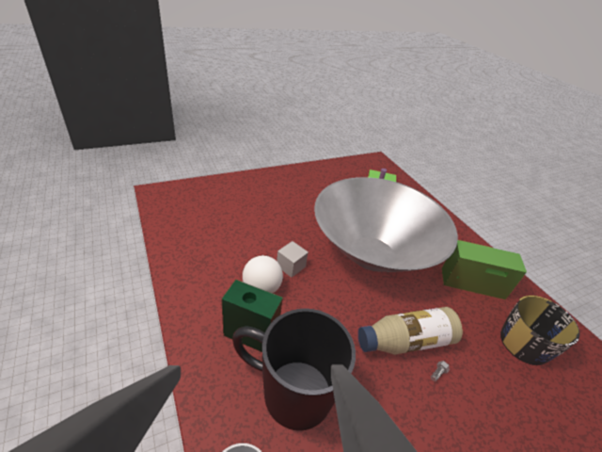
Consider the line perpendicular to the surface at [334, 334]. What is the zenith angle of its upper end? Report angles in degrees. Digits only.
87
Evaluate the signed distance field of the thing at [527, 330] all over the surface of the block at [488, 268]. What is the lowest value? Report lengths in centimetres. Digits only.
4
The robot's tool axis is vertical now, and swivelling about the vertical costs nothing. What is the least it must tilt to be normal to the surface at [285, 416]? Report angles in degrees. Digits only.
86
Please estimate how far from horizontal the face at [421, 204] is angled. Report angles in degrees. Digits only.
53
